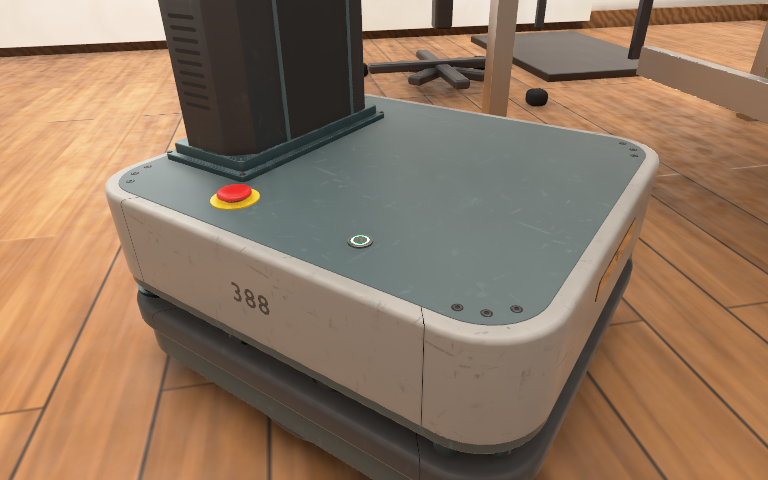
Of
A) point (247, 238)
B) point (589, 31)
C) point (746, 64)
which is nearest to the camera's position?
point (247, 238)

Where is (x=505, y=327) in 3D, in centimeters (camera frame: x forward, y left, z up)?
(34.4, -8.0, -5.8)

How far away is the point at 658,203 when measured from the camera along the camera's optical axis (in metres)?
1.046

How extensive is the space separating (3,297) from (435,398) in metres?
0.757

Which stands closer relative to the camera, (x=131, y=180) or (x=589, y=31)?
(x=131, y=180)

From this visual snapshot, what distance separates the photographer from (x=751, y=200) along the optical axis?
1.052 meters

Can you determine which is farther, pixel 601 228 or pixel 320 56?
pixel 320 56

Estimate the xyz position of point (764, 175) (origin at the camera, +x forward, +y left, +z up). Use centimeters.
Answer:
(115.6, -84.3, 14.3)

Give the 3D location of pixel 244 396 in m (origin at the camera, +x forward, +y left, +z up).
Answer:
(0.565, 0.151, -0.169)

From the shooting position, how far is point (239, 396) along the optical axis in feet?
1.877

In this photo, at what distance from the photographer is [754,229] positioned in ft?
3.119

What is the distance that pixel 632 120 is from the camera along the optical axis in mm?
1502

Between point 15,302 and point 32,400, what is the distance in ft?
0.786

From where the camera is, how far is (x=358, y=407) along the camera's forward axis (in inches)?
18.46

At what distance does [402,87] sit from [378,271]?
61.74 inches

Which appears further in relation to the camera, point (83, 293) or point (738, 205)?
point (738, 205)

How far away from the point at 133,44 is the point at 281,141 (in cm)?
237.0

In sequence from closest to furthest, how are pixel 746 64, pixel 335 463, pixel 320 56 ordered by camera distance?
pixel 335 463 < pixel 320 56 < pixel 746 64

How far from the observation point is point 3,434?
22.89 inches

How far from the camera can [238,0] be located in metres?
0.494

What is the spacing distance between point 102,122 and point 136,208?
1252mm

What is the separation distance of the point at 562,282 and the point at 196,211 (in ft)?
1.091

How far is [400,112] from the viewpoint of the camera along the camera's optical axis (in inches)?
29.78
